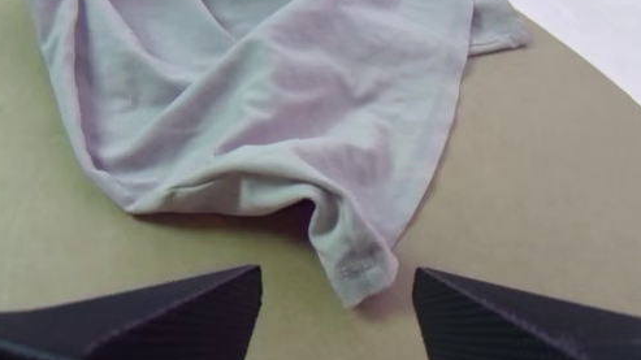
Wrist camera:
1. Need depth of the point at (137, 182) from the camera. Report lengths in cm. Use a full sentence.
The estimated depth of the point at (137, 182) from the camera is 23.2 cm.
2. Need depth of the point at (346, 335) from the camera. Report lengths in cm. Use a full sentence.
The estimated depth of the point at (346, 335) from the camera is 20.3 cm.
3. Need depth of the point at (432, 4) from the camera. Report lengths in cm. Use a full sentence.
The estimated depth of the point at (432, 4) from the camera is 39.1 cm.
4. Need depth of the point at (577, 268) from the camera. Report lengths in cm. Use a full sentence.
The estimated depth of the point at (577, 268) from the camera is 24.7 cm.
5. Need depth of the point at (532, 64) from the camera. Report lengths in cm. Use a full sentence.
The estimated depth of the point at (532, 64) from the camera is 38.4 cm.
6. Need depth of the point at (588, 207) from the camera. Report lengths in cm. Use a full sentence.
The estimated depth of the point at (588, 207) from the camera is 28.1 cm.
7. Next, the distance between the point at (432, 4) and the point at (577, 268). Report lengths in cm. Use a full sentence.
In the real scene, the point at (432, 4) and the point at (577, 268) are separated by 27.3 cm, point to point.
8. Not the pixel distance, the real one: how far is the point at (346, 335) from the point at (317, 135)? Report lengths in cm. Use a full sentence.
Going straight from the point at (346, 335) to the point at (317, 135) covers 12.5 cm.
